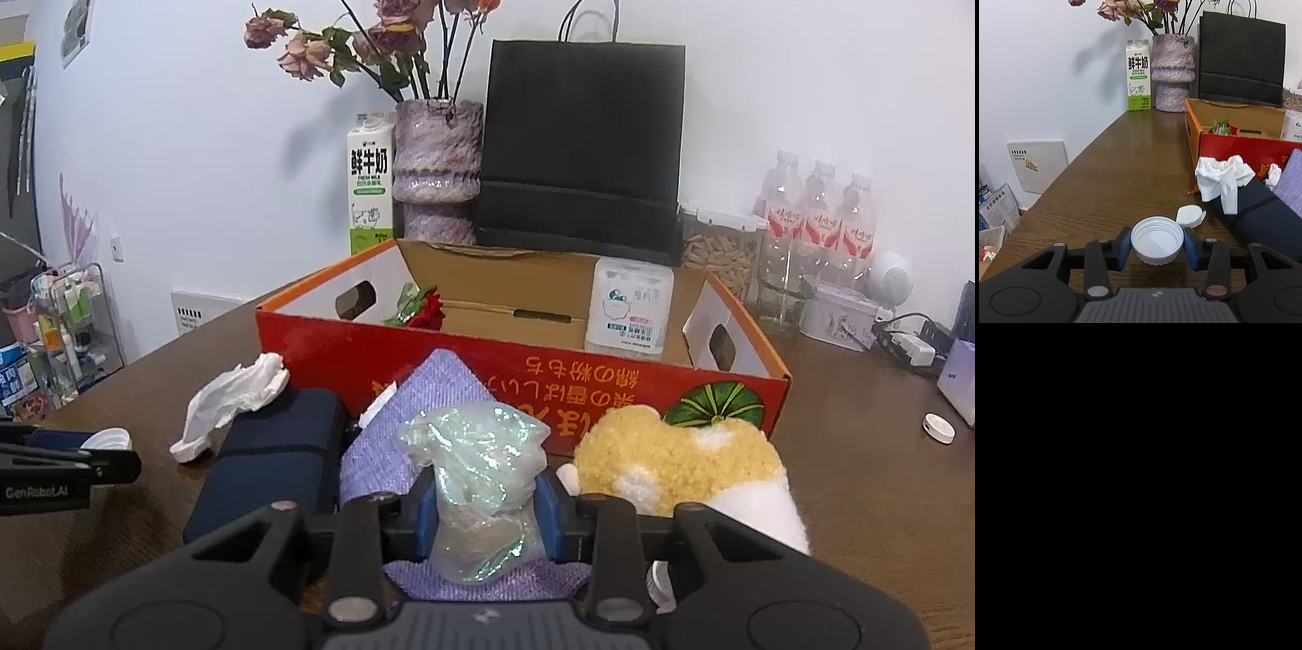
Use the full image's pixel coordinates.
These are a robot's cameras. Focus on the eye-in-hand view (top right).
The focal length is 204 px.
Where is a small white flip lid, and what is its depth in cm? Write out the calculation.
Position in the image: (1190, 216)
Edges: (1176, 215), (1204, 217)
Span in pixels = sqrt((1204 - 1176)^2 + (217 - 215)^2) = 28 px
Actual span ≈ 3.0 cm
Distance = focal length * actual span / span in pixels = 204 * 3.0 / 28 = 21.9 cm
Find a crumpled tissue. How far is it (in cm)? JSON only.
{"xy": [1222, 177], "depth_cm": 19.3}
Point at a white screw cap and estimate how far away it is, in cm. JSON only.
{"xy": [1157, 243], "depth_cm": 13.7}
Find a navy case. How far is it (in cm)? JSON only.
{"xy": [1263, 218], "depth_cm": 17.7}
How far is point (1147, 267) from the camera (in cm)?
17.0
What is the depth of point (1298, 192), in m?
0.210
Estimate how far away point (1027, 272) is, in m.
0.060
